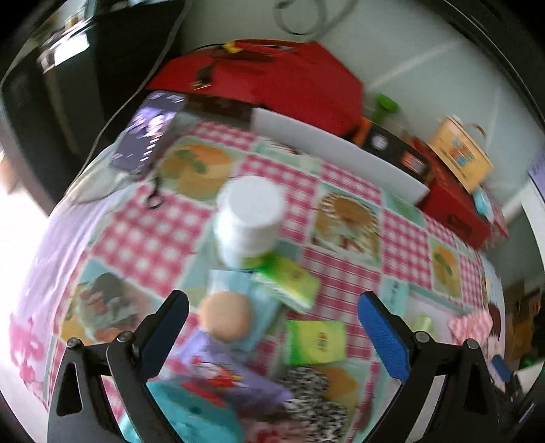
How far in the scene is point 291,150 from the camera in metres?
0.344

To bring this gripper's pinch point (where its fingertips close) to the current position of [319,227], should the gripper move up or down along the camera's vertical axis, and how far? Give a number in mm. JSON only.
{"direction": "up", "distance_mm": 45}

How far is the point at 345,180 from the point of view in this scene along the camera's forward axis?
13.28 inches

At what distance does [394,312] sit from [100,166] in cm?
49.4

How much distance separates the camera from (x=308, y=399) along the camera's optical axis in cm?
14.0

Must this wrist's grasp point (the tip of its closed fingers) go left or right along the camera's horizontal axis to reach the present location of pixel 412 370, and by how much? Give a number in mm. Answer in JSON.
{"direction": "right", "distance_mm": 48}

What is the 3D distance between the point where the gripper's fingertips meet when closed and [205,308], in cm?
8.2

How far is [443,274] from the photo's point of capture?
0.957 ft

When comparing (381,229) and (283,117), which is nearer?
(381,229)

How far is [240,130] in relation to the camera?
34.7cm

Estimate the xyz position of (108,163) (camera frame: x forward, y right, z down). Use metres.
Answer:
(0.246, -0.261, -0.113)

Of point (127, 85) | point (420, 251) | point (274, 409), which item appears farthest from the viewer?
point (127, 85)

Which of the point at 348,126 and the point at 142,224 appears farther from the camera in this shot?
the point at 348,126

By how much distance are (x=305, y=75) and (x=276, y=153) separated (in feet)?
0.555

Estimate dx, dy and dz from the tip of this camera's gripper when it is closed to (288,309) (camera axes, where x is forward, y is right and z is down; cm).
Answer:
(8.9, 1.9, 4.7)

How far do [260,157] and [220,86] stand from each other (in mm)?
224

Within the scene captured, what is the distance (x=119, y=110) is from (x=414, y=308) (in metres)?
0.686

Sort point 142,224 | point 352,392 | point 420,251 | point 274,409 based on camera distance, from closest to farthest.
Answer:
point 274,409 < point 352,392 < point 142,224 < point 420,251

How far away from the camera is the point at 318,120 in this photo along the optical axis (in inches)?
13.61

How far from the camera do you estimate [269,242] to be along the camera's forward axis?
0.183m

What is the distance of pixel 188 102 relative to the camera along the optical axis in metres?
0.486

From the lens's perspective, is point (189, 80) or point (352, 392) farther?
point (189, 80)

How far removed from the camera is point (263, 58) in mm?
404

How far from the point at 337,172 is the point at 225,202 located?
25.6 centimetres

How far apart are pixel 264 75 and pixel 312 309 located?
397 millimetres

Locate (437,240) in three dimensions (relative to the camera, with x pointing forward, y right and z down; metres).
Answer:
(0.329, 0.339, 0.013)

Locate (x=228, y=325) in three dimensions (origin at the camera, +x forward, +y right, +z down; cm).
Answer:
(16.7, -3.8, 7.9)
